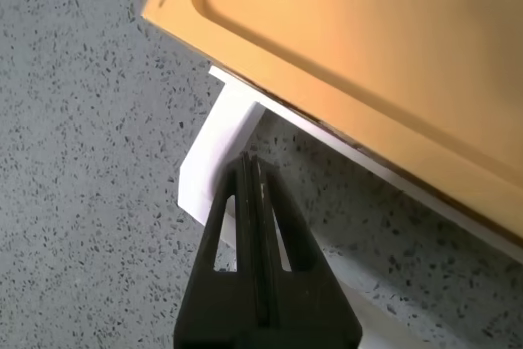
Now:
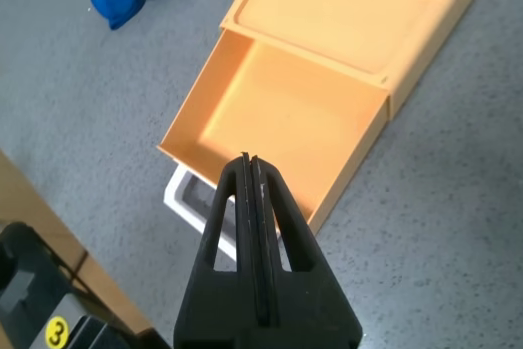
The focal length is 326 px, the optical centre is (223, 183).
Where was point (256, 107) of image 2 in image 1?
hidden
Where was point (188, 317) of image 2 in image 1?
on the gripper
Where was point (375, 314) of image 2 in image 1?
out of view
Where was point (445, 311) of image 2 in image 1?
out of view
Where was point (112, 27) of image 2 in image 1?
out of view
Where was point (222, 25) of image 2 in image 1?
[152, 19]
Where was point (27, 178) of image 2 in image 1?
out of view
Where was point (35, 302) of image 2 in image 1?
out of view
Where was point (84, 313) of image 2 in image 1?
out of view
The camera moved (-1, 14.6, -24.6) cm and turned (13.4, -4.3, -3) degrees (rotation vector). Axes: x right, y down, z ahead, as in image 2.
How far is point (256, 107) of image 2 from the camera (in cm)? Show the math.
Same point in image 1: hidden, so can't triangulate
Depth by eye: about 39.6 cm
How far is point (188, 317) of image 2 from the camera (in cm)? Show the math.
Same point in image 1: it moves with the camera, so can't triangulate
Depth by eye: about 6.7 cm
